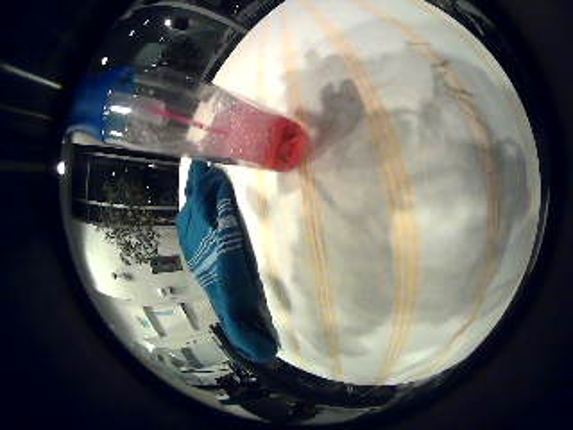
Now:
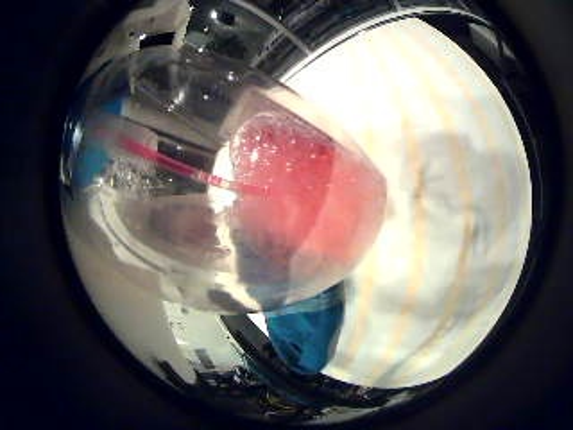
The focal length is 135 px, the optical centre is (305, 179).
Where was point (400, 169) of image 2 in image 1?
[278, 85]
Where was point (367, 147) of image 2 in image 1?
[257, 84]
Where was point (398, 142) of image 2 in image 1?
[279, 66]
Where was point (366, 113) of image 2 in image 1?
[261, 60]
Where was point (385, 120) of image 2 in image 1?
[273, 56]
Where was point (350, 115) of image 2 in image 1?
[251, 68]
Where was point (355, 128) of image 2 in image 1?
[252, 75]
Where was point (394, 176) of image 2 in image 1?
[273, 94]
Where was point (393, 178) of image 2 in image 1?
[272, 96]
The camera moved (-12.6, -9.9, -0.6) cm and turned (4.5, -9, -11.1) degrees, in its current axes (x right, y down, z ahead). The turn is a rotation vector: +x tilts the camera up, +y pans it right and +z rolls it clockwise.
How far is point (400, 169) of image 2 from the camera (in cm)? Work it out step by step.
In image 1: (278, 85)
Lens distortion: too large to triangulate
Depth ≈ 17.2 cm
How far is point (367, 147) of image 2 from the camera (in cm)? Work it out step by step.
In image 1: (257, 84)
Lens distortion: too large to triangulate
Depth ≈ 21.7 cm
